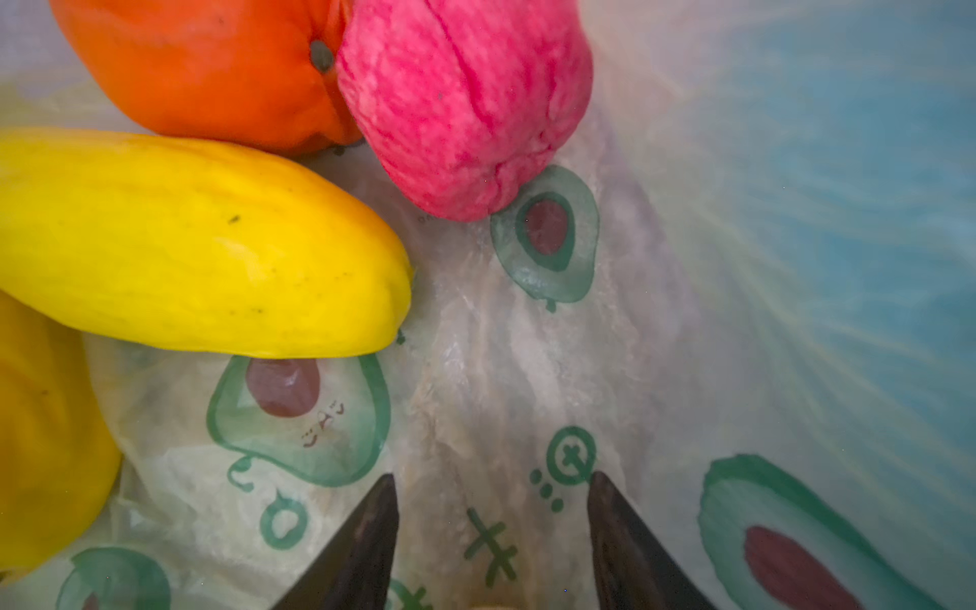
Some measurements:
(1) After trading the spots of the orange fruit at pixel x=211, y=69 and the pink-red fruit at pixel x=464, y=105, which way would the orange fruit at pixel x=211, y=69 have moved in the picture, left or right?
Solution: Right.
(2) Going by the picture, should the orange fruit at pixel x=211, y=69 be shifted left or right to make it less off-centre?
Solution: Right.
